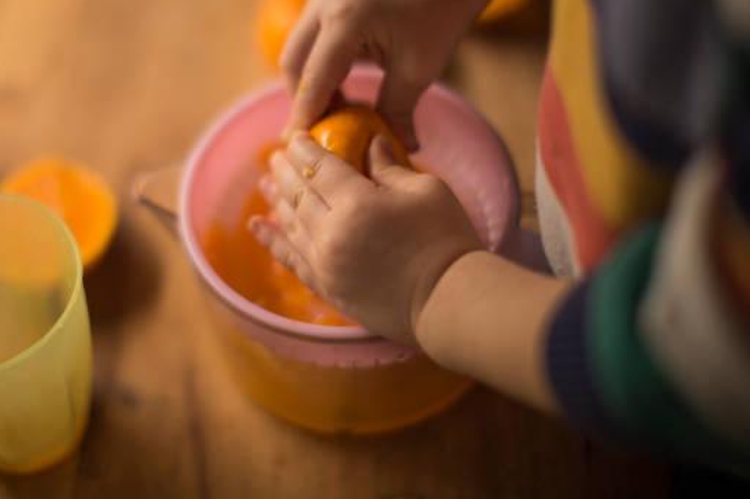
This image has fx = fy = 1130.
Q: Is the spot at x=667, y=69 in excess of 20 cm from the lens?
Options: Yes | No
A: Yes
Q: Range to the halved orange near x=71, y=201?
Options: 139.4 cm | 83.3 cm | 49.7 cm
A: 49.7 cm
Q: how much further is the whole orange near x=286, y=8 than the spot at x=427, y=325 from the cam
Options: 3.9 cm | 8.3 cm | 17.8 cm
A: 17.8 cm
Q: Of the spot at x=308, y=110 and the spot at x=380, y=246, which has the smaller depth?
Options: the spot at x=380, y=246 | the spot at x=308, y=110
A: the spot at x=380, y=246
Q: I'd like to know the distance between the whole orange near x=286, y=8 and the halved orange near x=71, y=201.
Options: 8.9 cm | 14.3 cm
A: 14.3 cm
